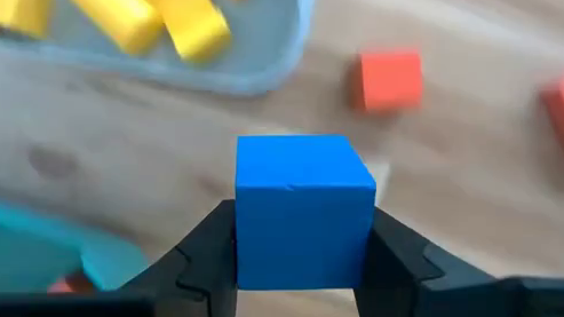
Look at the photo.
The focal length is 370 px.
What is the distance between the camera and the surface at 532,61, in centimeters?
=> 22.8
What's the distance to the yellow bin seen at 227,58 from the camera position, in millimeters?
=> 222
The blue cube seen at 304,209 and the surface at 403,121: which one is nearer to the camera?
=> blue cube seen at 304,209
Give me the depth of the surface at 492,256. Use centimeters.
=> 23.4
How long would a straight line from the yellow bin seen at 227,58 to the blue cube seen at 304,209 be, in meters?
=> 0.163
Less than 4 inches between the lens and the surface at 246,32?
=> no
